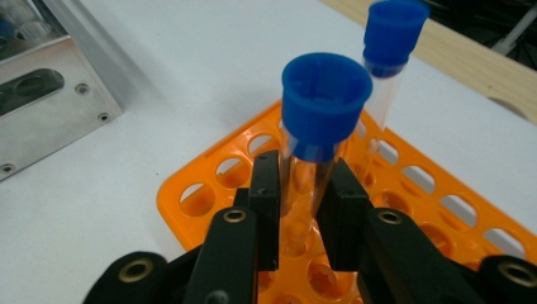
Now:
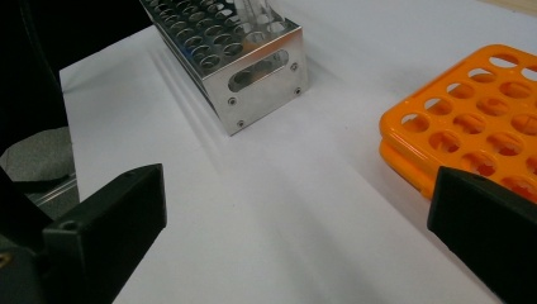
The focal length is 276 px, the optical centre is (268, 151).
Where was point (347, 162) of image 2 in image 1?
[145, 228]
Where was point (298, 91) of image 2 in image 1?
[104, 118]
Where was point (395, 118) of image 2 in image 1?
[174, 191]
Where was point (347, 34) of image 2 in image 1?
[190, 35]
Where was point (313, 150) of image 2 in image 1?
[106, 208]
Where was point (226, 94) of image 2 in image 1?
out of view
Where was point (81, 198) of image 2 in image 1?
out of view
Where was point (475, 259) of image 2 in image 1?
on the gripper
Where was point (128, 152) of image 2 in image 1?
out of view
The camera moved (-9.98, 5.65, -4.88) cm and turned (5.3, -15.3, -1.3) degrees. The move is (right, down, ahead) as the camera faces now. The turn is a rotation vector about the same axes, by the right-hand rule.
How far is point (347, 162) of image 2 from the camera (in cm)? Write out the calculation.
Match in image 1: (145, 228)
Lens distortion: small
Corrected for the turn = (145, 228) rotated by (-5.3, 15.3, 1.3) degrees = (222, 247)
Disparity in x = 222 − 347 = -125 px
Pixels from centre = 222 − 268 = -46 px
Depth = (focal length × move right − pixels from centre × move ahead) / disparity = (276 × (-9.98) − (-46) × (-4.88)) / (-125) = (-2754.48 − 224.48) / (-125) = -2978.96 / (-125) = 23.8 cm
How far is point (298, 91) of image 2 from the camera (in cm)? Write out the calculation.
Match in image 1: (104, 118)
Lens distortion: small
Corrected for the turn = (104, 118) rotated by (-5.3, 15.3, 1.3) degrees = (193, 143)
Disparity in x = 193 − 298 = -105 px
Pixels from centre = 193 − 268 = -75 px
Depth = (focal length × move right − pixels from centre × move ahead) / disparity = (276 × (-9.98) − (-75) × (-4.88)) / (-105) = (-2754.48 − 366) / (-105) = -3120.48 / (-105) = 29.7 cm
